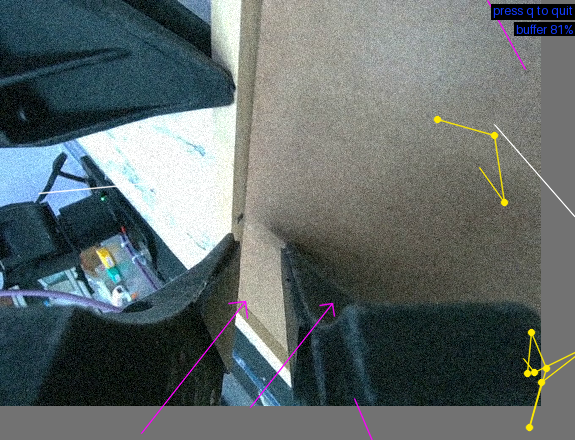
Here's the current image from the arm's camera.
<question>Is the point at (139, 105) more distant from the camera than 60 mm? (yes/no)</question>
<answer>yes</answer>
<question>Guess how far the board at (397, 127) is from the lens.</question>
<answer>~92 mm</answer>
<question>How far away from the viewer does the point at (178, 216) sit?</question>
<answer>~286 mm</answer>
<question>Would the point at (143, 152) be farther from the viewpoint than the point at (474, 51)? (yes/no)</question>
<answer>yes</answer>
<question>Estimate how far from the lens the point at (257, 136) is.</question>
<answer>~139 mm</answer>
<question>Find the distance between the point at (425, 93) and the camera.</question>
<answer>~84 mm</answer>
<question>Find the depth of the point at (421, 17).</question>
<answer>~77 mm</answer>
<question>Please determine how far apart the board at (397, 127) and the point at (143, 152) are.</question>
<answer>~239 mm</answer>
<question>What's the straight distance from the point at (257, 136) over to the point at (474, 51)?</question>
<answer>~84 mm</answer>
